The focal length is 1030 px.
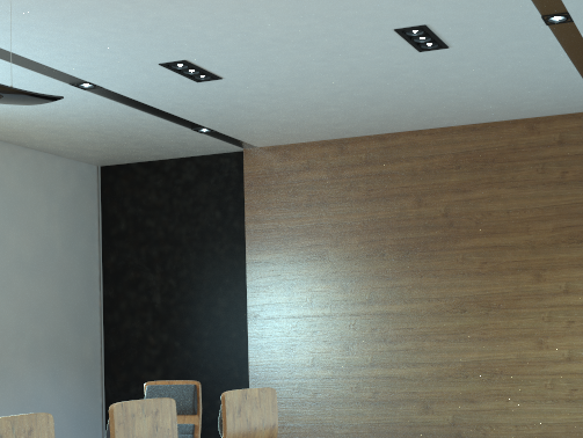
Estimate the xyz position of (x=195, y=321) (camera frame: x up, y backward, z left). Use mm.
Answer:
(-1257, -12586, 1170)

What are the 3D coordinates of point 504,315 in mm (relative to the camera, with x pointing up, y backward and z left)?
(-1038, -10892, -2296)

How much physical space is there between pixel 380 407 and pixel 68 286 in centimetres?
410

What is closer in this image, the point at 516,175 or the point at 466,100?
the point at 466,100

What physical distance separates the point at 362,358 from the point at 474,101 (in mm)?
3195

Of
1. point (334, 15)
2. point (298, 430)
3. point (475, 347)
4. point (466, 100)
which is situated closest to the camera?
point (334, 15)

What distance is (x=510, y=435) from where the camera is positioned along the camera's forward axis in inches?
422

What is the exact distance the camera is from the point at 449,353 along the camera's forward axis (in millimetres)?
11098

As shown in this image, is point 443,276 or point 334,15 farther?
point 443,276

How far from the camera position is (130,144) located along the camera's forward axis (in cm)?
1207

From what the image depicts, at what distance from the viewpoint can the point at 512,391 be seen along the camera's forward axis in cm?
1076

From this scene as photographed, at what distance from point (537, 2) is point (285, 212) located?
5.27 meters

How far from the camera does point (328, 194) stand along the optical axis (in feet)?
39.1

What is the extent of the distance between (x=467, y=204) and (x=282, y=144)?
2375 mm

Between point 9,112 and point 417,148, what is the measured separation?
431 centimetres

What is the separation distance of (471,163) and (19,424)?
29.1ft

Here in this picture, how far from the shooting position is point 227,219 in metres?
12.5

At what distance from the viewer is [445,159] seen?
447 inches

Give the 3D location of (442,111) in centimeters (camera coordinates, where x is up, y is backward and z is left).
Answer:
(111, -1068, -156)

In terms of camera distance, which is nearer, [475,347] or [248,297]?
[475,347]

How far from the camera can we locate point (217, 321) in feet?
40.9

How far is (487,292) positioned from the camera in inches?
433

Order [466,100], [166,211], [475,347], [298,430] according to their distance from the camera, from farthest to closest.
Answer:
[166,211]
[298,430]
[475,347]
[466,100]
